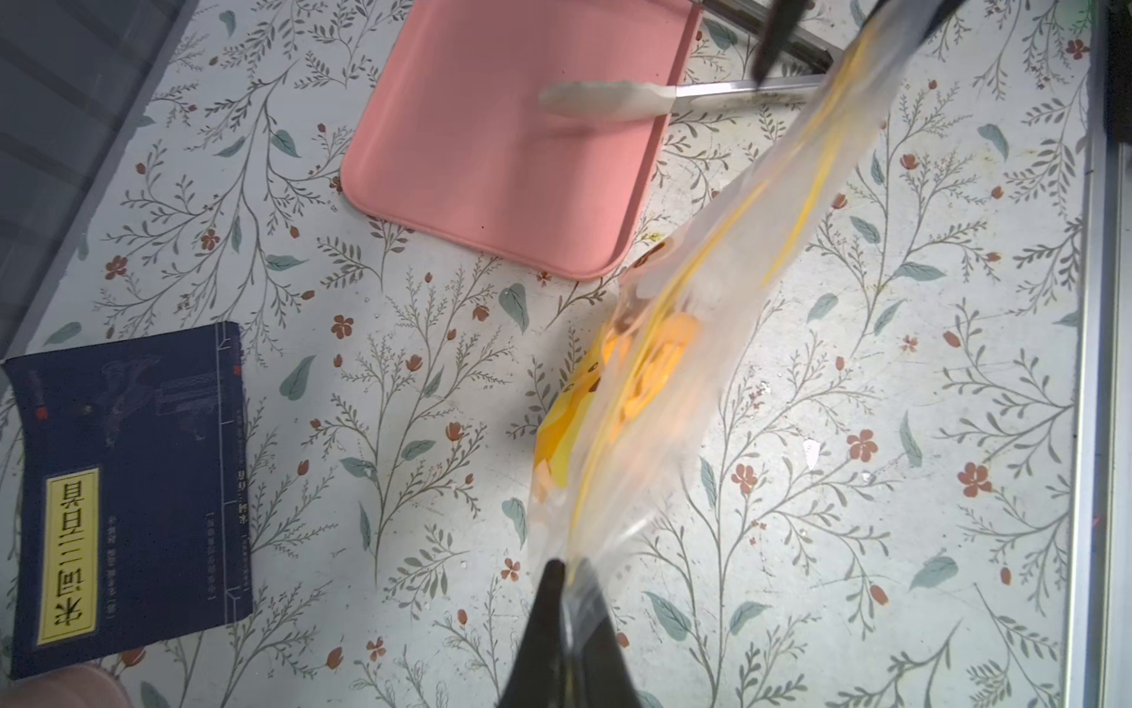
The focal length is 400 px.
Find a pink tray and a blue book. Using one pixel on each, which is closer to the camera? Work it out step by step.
Pink tray: at (520, 183), depth ≈ 28.8 cm
Blue book: at (135, 554), depth ≈ 24.8 cm
Comparison: 24.8 < 28.8
Answer: blue book
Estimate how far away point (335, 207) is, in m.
0.299
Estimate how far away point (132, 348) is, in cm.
27.0
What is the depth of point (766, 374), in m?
0.254
